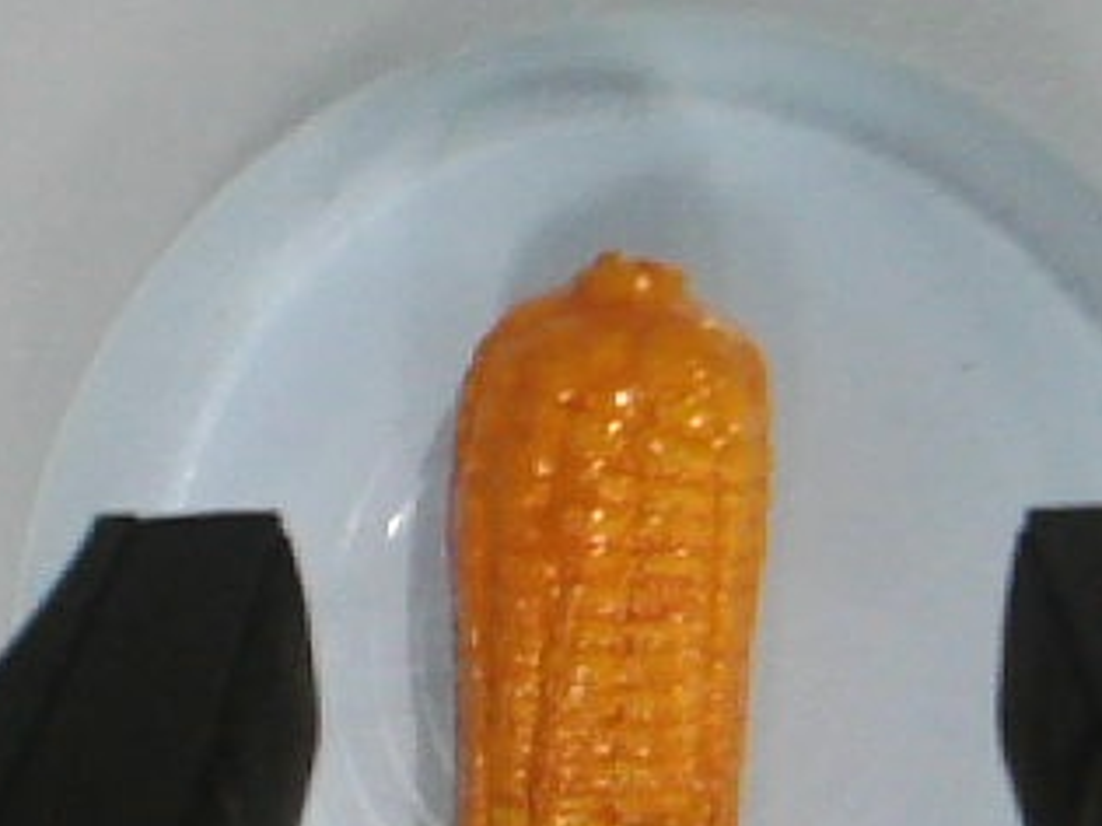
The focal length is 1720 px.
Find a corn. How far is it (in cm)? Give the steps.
Location: (613, 463)
Endpoints: (460, 658), (746, 658)
Apparent size = 746 - 460 = 286 px
Actual size ≈ 3.7 cm
Distance from the camera = focal length * actual size / apparent size = 1720 * 3.7 / 286 = 22.3 cm
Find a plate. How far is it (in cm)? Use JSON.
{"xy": [988, 351], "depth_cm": 25.4}
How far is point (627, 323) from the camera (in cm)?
21.7
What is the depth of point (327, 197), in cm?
25.4
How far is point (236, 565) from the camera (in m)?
0.10
